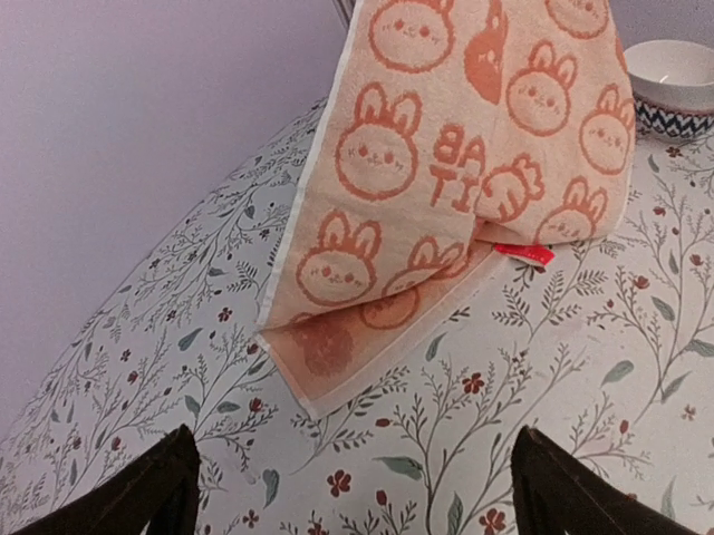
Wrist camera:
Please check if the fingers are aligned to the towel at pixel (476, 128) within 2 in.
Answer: no
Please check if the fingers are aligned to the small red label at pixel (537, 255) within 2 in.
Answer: no
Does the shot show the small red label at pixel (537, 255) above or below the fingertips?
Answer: above
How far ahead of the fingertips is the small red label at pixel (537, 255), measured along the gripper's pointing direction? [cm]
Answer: 18.1 cm
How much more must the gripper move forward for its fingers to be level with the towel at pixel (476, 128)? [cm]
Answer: 16.0 cm
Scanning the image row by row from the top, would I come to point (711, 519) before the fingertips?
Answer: no
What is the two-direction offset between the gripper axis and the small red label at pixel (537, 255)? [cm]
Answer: right: 13.8 cm / down: 2.3 cm
